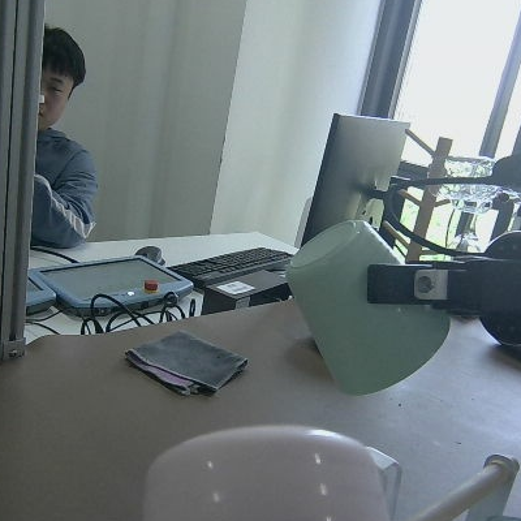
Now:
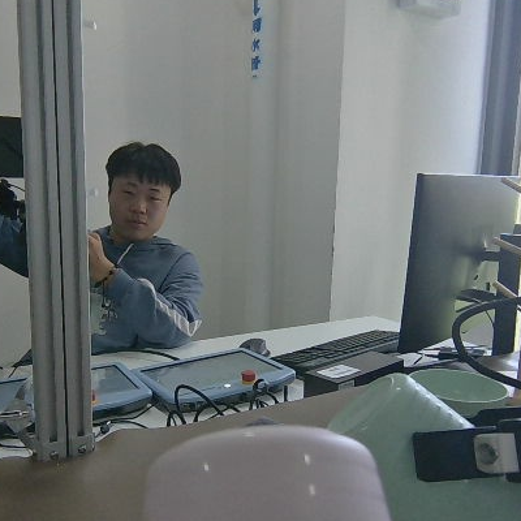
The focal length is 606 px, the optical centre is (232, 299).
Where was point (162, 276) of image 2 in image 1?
[56, 173]
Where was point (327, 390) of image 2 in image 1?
[227, 307]
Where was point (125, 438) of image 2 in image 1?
[52, 344]
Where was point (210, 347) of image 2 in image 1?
[106, 250]
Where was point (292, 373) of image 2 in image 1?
[190, 285]
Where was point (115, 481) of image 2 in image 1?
[50, 385]
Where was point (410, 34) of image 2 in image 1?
out of view
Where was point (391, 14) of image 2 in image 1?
out of view
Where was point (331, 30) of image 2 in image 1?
out of view
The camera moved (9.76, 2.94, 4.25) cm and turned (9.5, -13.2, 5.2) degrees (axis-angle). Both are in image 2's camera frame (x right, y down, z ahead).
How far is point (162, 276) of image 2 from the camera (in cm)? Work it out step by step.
In image 1: (56, 173)
Lens distortion: small
Without the rotation = (56, 173) rotated by (-9.5, 13.2, -5.2) degrees = (197, 288)
Parallax in x = 197 - 162 = 35 px
Pixels from centre = 197 - 232 = -35 px
Depth = (focal length * move right - pixels from centre * move ahead) / parallax = (606 * 9.76 - (-35) * 4.25) / 35 = (5914.56 - (-148.75)) / 35 = 6063.31 / 35 = 173.2 cm
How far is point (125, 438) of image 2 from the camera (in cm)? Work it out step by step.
In image 1: (52, 344)
Lens distortion: small
Without the rotation = (52, 344) rotated by (-9.5, 13.2, -5.2) degrees = (203, 454)
Parallax in x = 203 - 125 = 78 px
Pixels from centre = 203 - 232 = -29 px
Depth = (focal length * move right - pixels from centre * move ahead) / parallax = (606 * 9.76 - (-29) * 4.25) / 78 = (5914.56 - (-123.25)) / 78 = 6037.81 / 78 = 77.4 cm
